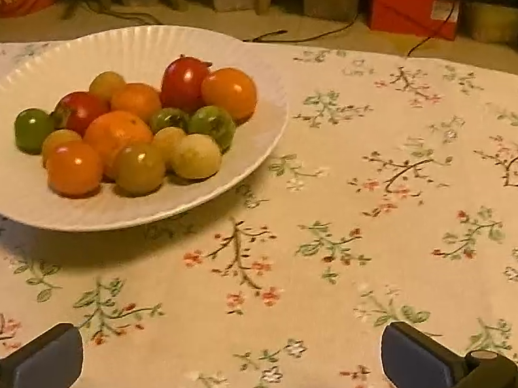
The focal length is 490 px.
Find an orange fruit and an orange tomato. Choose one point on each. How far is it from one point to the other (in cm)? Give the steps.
Orange fruit: at (138, 99), depth ≈ 30.7 cm
Orange tomato: at (229, 90), depth ≈ 28.7 cm
Offset across the image ≈ 5.9 cm
Depth offset = 30.7 - 28.7 = 2.0 cm
Distance = √(offset across the image² + depth offset²) = √(5.9² + 2.0²) = 6.2 cm
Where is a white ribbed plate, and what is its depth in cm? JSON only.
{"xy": [8, 179], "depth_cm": 26.7}
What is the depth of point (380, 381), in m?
0.205
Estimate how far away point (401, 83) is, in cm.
36.7
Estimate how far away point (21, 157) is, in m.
0.292
